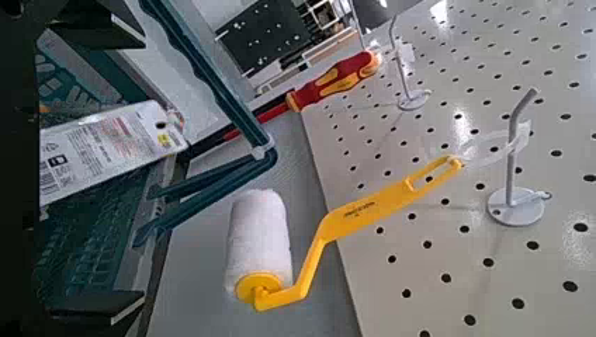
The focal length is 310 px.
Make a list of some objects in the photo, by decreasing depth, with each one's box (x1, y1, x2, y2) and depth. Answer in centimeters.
- metal pegboard hook: [389, 14, 432, 111], 34.9 cm
- white packaged item: [39, 101, 188, 206], 27.0 cm
- green plastic basket: [32, 51, 153, 305], 26.7 cm
- white pegboard: [302, 0, 596, 337], 21.6 cm
- metal pegboard hook: [488, 88, 551, 226], 21.4 cm
- yellow paint roller: [225, 156, 462, 312], 17.7 cm

